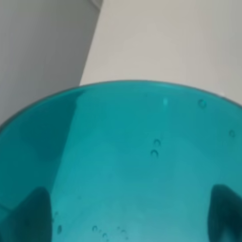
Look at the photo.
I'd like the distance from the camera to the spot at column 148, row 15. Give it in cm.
37.4 cm
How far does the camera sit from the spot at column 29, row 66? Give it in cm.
49.3 cm
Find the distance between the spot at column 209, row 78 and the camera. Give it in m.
0.299 m
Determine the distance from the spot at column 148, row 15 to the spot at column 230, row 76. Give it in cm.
14.0 cm
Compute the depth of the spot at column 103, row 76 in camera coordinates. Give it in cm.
37.8 cm
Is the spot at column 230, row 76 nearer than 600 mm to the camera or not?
Yes
